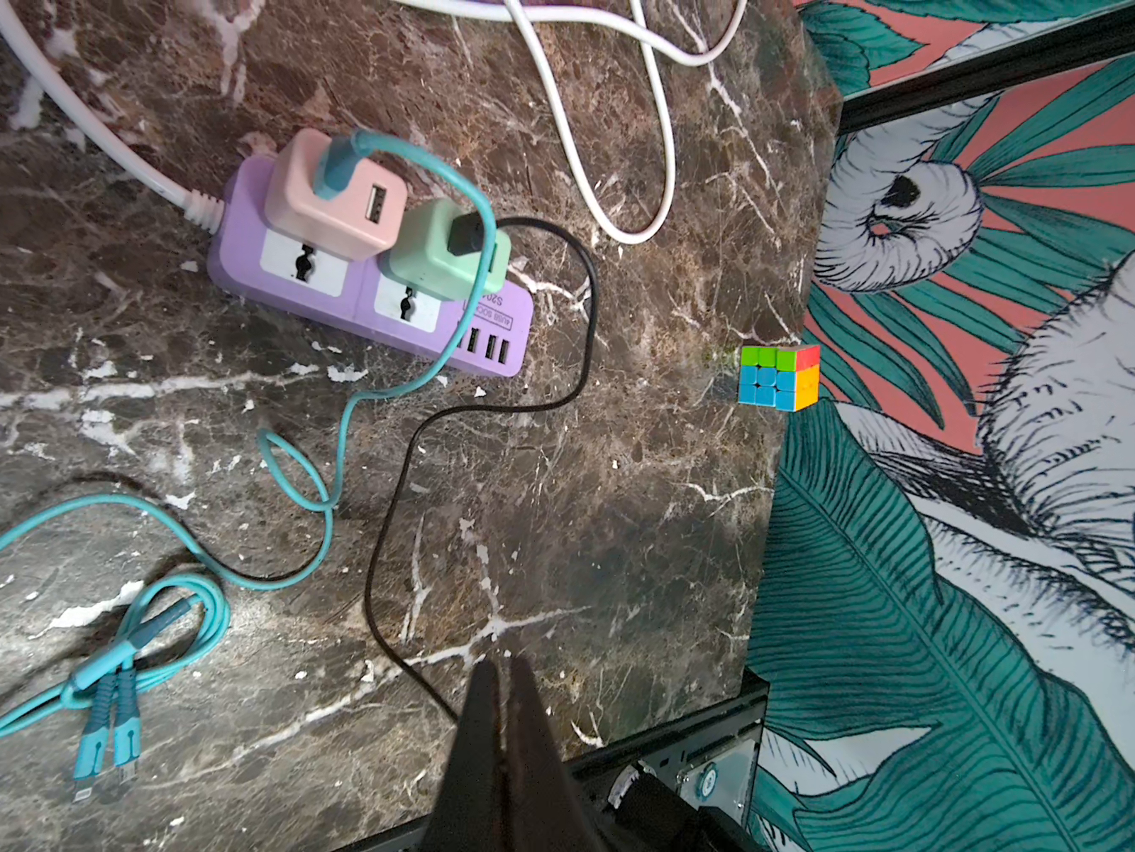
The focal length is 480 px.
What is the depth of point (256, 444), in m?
0.22
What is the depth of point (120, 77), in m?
0.18
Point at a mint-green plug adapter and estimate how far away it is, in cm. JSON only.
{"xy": [430, 258], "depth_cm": 18.5}
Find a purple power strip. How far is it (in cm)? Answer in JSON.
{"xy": [260, 264], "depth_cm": 18.9}
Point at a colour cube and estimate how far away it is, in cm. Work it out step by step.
Pixel: (780, 374)
Endpoints: (778, 408), (780, 348)
Apparent size = √((780 - 778)² + (408 - 348)²) = 60 px
Real size ≈ 5.5 cm
Distance = focal length × real size / apparent size = 480 × 5.5 / 60 = 44.0 cm
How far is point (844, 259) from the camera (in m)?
0.64
